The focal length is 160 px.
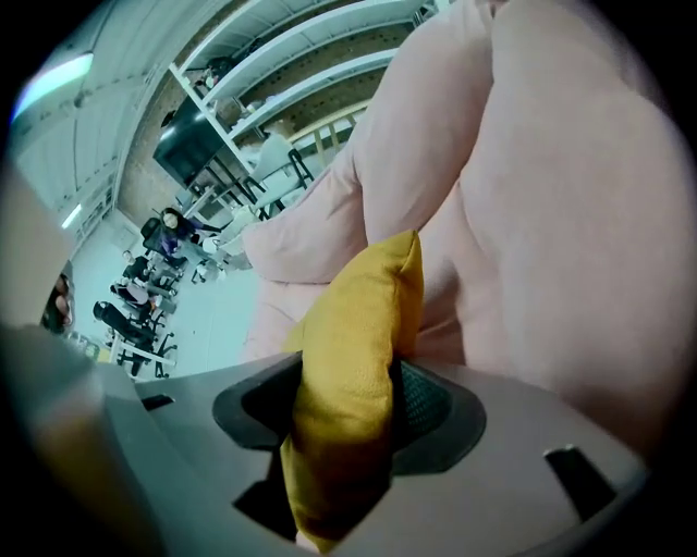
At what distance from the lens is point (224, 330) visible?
4.160 feet

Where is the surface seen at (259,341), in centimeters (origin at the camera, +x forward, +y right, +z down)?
(44.4, -26.7, 20.0)

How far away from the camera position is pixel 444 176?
0.142m

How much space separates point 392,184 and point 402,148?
4.4 centimetres

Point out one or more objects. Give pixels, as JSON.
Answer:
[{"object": "pillow", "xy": [355, 371]}, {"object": "pink seat", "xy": [545, 218]}]

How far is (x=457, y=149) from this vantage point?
0.381 ft

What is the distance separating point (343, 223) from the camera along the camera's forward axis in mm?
280

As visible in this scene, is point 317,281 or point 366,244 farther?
point 317,281

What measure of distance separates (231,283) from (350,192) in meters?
1.840

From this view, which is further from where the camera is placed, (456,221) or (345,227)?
(345,227)

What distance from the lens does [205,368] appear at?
1.127 meters

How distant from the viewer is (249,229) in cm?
41.6

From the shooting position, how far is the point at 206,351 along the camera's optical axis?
122.6cm

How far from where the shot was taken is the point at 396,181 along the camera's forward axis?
0.577 ft

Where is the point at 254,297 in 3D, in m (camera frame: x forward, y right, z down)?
(1.324, -0.824, 0.197)

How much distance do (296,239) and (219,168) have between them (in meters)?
2.490

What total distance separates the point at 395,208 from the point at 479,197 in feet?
0.364

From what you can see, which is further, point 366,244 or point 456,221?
point 366,244
